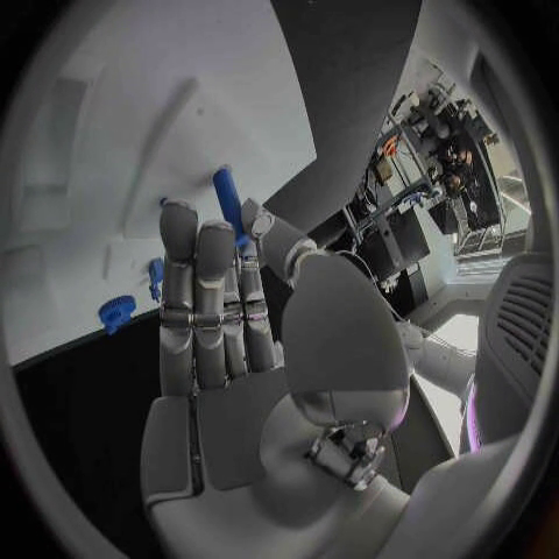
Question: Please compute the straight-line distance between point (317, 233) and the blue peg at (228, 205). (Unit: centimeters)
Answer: roughly 119 cm

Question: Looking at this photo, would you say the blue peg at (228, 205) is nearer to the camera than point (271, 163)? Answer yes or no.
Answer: yes

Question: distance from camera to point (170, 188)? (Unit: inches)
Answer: roughly 4 in

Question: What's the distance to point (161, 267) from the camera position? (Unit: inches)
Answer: roughly 6 in

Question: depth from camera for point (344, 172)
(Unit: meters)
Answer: roughly 0.27 m

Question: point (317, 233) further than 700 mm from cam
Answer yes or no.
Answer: yes

